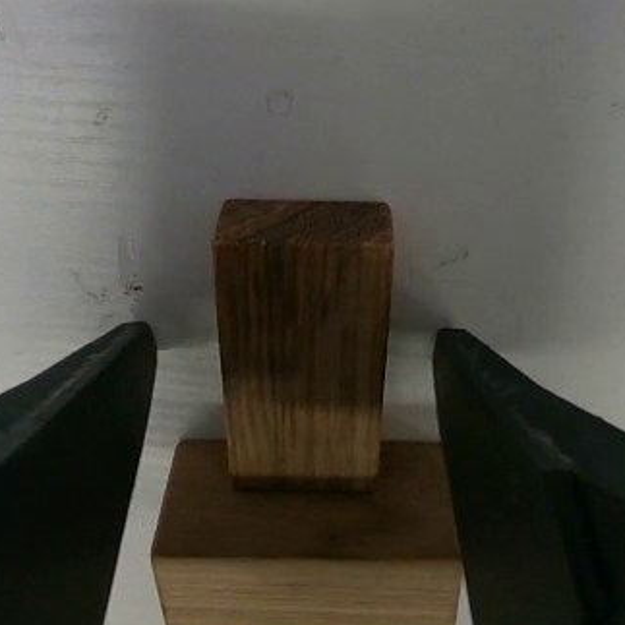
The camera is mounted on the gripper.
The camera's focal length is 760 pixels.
In camera coordinates, the tan block @ column 306, row 544 has a depth of 14.2cm.
The left/right gap between the gripper fingers and the dark brown block @ column 304, row 341 measures 0.3cm right.
Relative to the jaws, the side-to-side position of the tan block @ column 306, row 544 is 0.3cm right.
